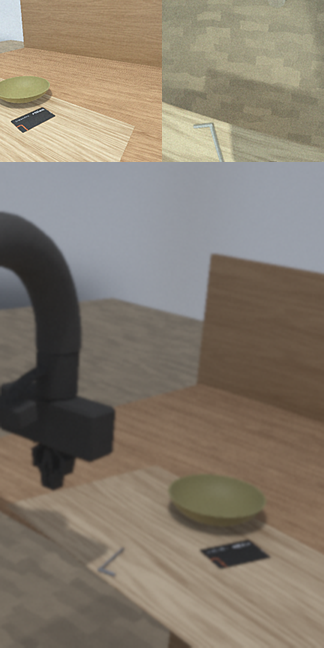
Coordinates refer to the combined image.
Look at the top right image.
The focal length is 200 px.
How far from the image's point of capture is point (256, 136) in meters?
0.209

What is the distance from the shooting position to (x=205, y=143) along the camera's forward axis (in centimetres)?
22.6

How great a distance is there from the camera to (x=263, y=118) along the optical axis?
1.075 meters

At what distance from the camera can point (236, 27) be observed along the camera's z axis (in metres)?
1.052

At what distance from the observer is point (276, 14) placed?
0.991 metres

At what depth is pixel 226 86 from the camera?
1103mm

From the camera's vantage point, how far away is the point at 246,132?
0.693 ft
